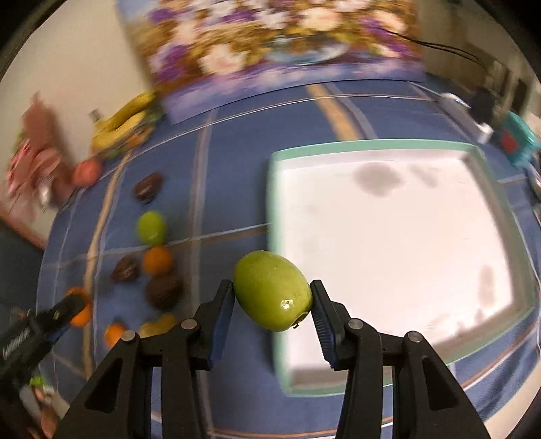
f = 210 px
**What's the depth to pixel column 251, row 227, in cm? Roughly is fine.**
About 22 cm.

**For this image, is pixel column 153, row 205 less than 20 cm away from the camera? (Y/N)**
N

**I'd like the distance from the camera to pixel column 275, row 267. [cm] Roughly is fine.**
11 cm from the camera.

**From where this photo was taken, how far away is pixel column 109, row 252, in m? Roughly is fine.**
Maybe 0.26 m.

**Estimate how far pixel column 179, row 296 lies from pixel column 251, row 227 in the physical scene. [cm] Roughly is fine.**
I'd say 11 cm.

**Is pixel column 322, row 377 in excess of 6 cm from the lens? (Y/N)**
Y

